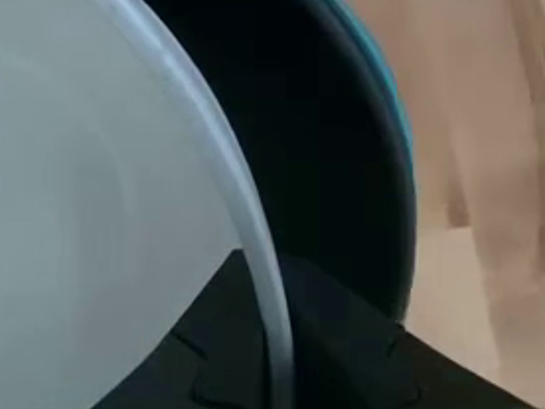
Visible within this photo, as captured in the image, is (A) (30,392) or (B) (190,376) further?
(A) (30,392)

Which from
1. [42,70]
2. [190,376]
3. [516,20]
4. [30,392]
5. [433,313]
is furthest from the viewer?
[433,313]

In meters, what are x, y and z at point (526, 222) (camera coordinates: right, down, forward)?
(0.111, 0.007, 0.293)

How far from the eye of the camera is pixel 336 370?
0.074 meters

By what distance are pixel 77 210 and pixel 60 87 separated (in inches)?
1.00

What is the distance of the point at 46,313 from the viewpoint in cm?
13.6

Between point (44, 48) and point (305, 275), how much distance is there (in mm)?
62

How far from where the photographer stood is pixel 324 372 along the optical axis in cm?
7.8

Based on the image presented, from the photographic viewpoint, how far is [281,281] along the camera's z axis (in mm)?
93

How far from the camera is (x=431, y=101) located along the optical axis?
285 millimetres

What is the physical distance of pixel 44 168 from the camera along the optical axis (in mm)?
125

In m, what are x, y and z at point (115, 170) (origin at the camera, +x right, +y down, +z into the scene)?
(-0.030, -0.006, 0.121)

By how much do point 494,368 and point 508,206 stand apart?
0.252 ft

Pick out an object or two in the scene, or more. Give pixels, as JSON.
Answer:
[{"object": "top black bowl", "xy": [326, 81]}]

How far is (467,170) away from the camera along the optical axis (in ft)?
0.952

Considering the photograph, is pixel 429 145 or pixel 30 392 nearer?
pixel 30 392

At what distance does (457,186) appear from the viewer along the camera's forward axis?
29.2 cm

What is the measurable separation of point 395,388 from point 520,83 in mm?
243
